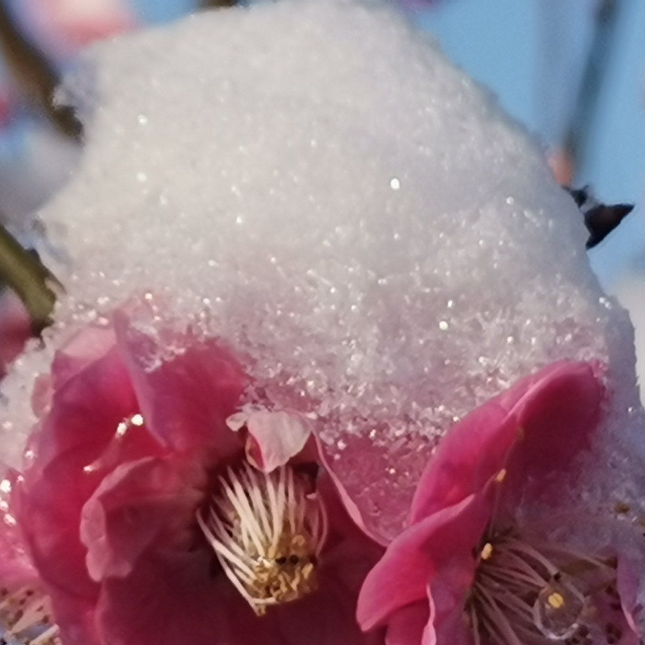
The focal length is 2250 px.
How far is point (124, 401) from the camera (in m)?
0.141
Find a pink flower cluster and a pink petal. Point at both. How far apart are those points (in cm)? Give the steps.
Pink flower cluster: pixel (289, 570), depth ≈ 14.3 cm
Pink petal: pixel (75, 455), depth ≈ 14.1 cm
Offset across the image ≈ 1.5 cm
Depth offset = 14.3 − 14.1 = 0.2 cm
Straight-line distance = √(offset across the image² + depth offset²) = √(1.5² + 0.2²) = 1.5 cm
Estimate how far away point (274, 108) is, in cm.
15.0
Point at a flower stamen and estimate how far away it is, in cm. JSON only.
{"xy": [266, 533], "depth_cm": 14.2}
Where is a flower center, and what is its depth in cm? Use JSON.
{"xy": [535, 614], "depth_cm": 14.5}
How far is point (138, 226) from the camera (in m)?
0.147
